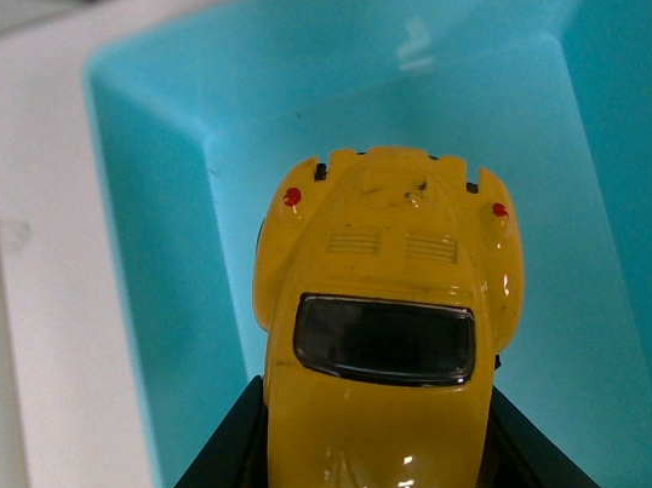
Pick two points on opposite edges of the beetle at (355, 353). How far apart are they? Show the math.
Real span ≈ 3.6 cm
Edges: (267, 353), (498, 353)
Apparent span = 498 − 267 = 231 px
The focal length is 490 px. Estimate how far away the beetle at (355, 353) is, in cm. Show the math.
Depth = focal length × real span ÷ apparent span = 490 × 3.6 ÷ 231 = 7.6 cm
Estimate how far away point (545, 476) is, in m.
0.068
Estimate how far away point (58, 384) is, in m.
0.335
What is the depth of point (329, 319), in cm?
7.2
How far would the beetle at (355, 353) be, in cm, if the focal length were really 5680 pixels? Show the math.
Depth = focal length × real span ÷ apparent span = 5680 × 3.6 ÷ 231 = 88.5 cm
